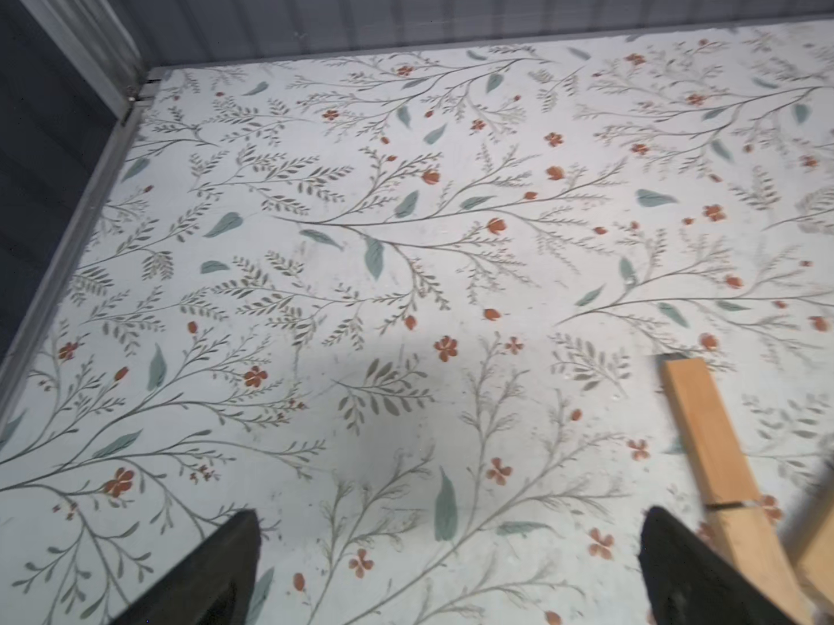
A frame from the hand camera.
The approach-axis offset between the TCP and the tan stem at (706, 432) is 4.0 inches.
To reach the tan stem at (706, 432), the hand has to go right.
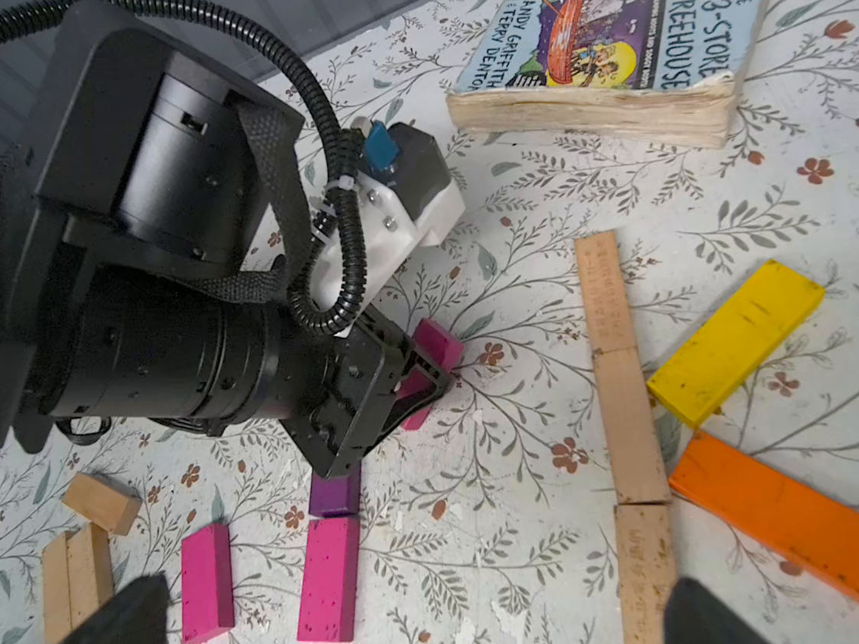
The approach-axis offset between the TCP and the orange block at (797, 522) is 3.9 inches.
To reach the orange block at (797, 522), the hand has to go right.
